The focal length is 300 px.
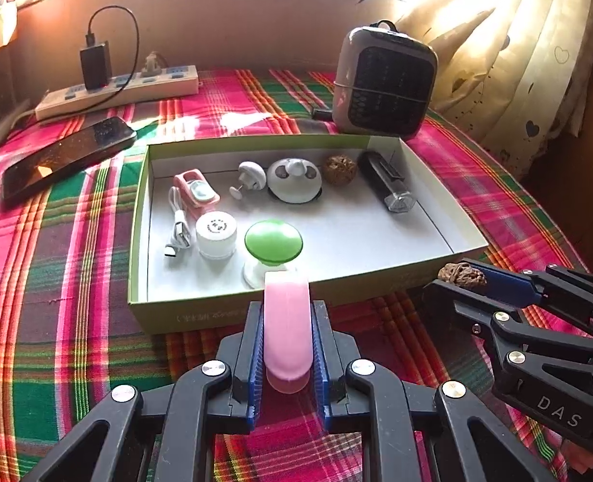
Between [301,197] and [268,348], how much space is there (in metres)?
0.155

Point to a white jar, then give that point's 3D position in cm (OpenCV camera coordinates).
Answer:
[216, 232], at (-5.0, -0.5, 18.1)

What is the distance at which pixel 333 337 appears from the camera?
0.094 meters

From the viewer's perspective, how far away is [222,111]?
1.094 feet

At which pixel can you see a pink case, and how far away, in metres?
[197, 191], 0.197 metres

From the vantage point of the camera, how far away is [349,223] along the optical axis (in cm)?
23.3

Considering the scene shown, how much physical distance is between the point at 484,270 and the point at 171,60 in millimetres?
563

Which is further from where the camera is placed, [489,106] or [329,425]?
[489,106]

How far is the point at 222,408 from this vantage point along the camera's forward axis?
67 millimetres

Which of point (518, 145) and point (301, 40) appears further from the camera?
point (518, 145)

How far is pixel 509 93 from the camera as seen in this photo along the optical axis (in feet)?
1.754

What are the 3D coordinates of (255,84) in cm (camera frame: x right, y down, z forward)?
(-6.3, -24.7, 42.0)

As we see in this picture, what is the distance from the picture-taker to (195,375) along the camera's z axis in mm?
74

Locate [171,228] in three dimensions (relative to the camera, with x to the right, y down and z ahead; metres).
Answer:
(-0.089, -0.009, 0.199)

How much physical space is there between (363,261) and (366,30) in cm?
24.3

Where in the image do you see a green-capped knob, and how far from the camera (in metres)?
(274,243), 0.165 metres

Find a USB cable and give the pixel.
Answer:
(180, 235)

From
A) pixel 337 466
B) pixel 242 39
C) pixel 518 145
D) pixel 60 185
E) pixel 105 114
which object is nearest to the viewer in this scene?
pixel 337 466

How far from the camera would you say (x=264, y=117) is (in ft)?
1.106

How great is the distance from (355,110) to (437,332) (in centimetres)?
24.3

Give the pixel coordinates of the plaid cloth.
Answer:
(20, 293)

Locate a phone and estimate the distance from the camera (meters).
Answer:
[64,158], 0.222 meters

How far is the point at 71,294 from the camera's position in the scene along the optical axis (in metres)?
0.152
